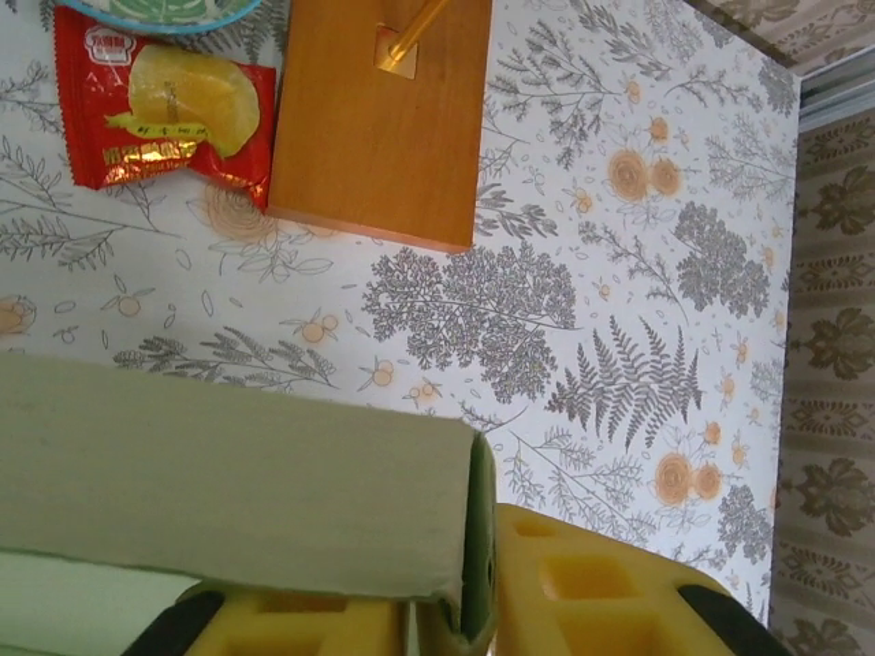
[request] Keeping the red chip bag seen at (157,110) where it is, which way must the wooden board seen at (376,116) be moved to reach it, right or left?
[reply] left
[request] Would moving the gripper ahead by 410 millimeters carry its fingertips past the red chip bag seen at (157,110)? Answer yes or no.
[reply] yes
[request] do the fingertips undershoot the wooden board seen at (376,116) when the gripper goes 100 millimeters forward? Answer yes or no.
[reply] yes
